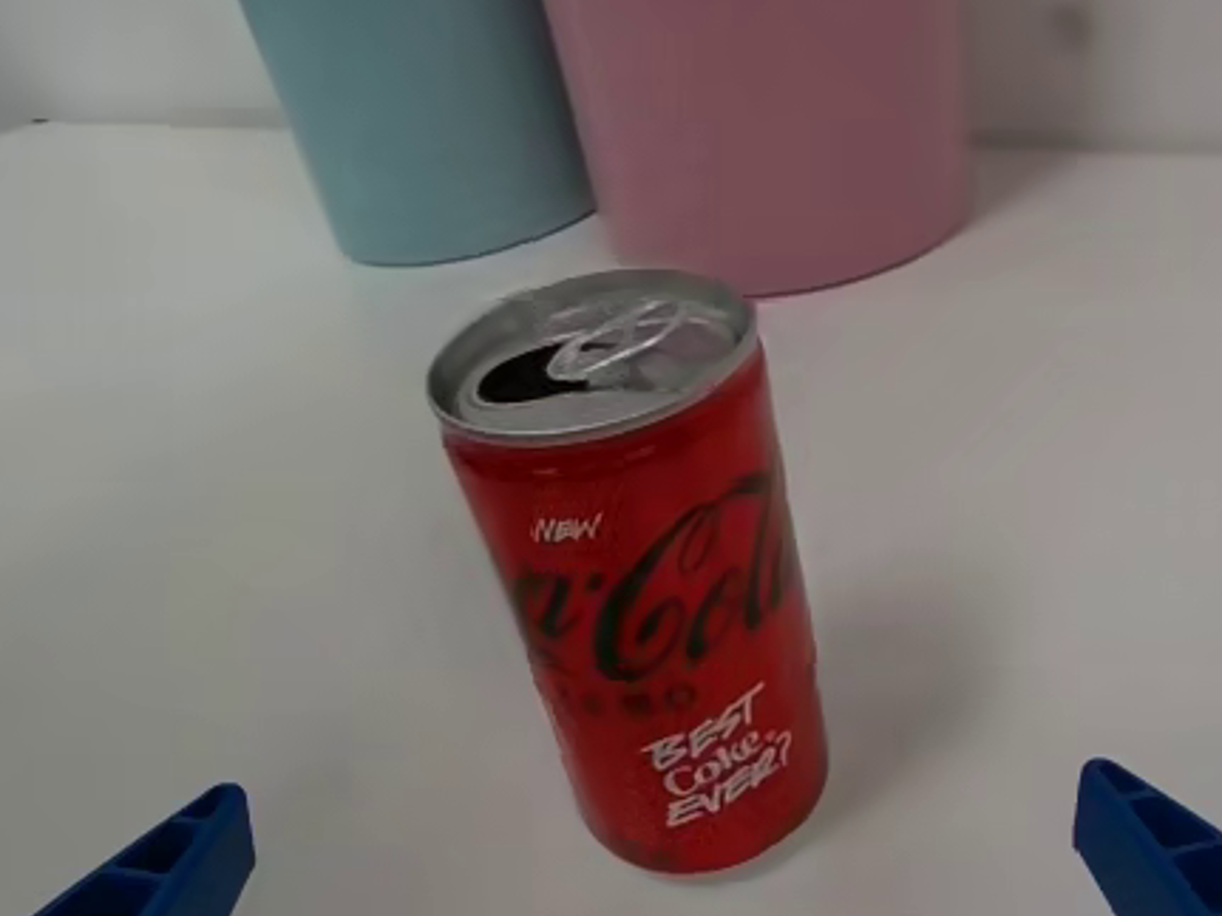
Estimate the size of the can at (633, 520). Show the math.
Actual span ≈ 10.8 cm
Edges: (573, 279), (719, 865)
Span in pixels = √((719 − 573)² + (865 − 279)²) = 604 px
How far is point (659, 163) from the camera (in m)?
0.387
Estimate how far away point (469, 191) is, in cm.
47.1
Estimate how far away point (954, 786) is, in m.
0.212
